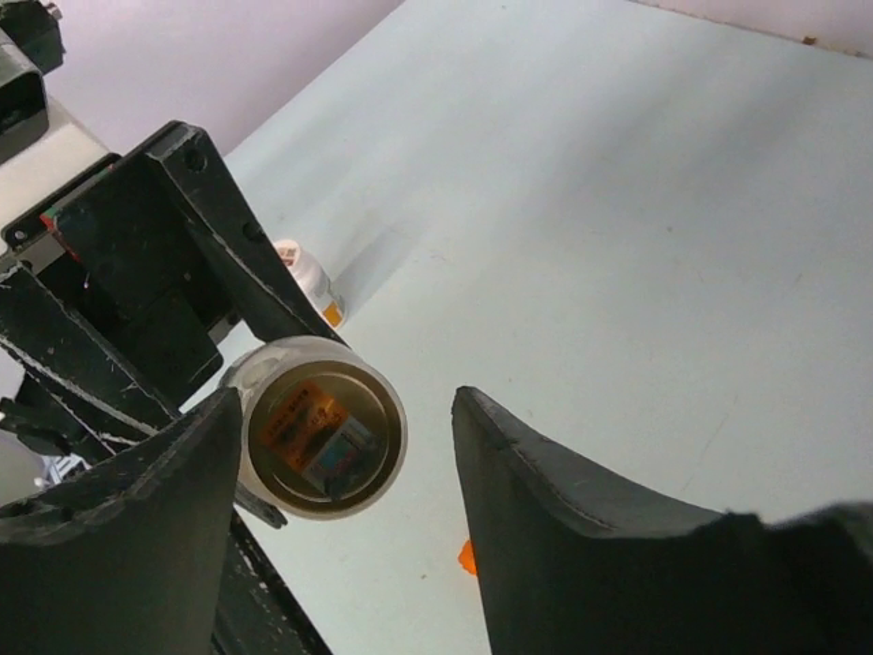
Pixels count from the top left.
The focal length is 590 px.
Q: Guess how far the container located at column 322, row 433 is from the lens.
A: Around 16.1 cm
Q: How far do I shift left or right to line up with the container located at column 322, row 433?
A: Left by 0.7 cm
